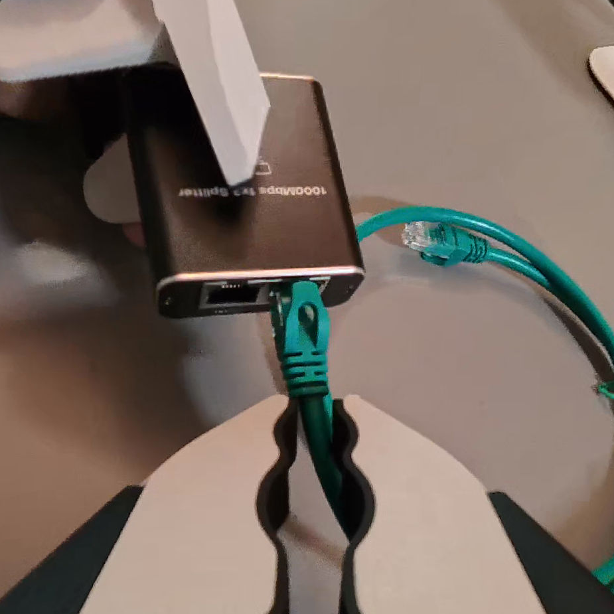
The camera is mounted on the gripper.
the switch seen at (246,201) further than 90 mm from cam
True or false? True.
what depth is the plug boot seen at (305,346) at Roughly 131 mm.
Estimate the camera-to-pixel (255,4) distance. Roughly 310 mm.
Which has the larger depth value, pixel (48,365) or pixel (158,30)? Pixel (48,365).
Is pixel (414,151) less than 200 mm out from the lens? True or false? False.
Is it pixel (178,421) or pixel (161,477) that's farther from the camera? Pixel (178,421).
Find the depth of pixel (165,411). Roughly 169 mm.
